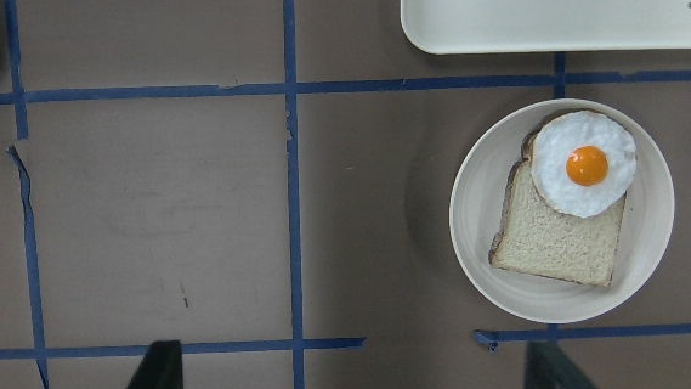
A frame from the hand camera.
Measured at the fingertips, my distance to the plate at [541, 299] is 41.9 centimetres.
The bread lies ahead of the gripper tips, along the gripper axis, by 33.9 centimetres.
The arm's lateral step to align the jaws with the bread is 19.8 centimetres to the right.
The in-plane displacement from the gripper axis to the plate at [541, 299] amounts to 20.4 centimetres to the right and 11.5 centimetres down.
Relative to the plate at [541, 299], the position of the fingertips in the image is lower.
